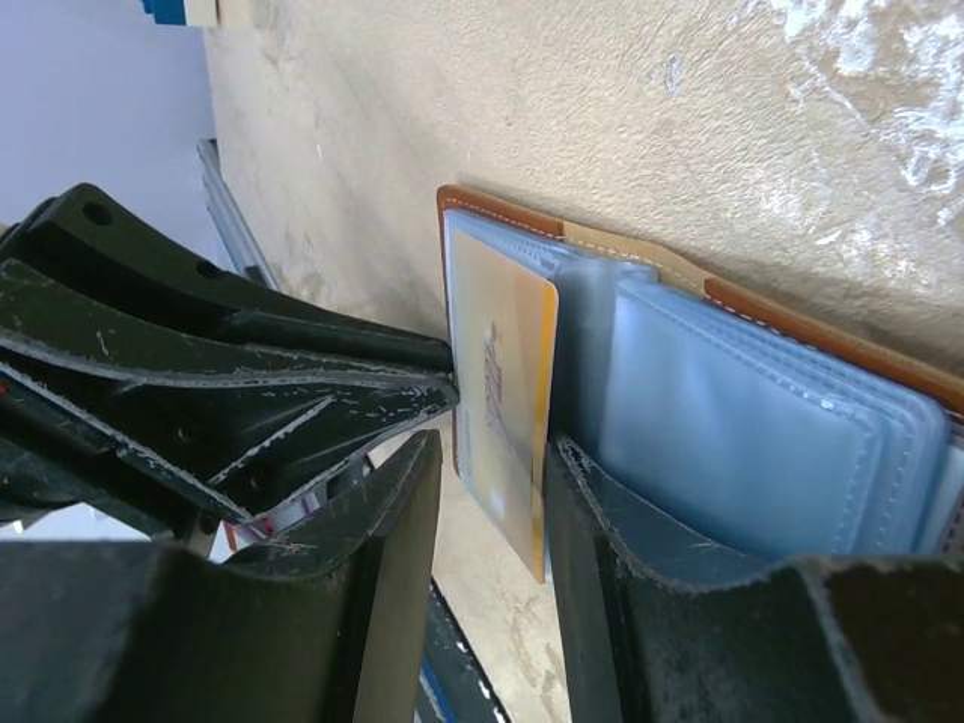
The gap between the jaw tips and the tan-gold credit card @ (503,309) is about 3.4 centimetres.
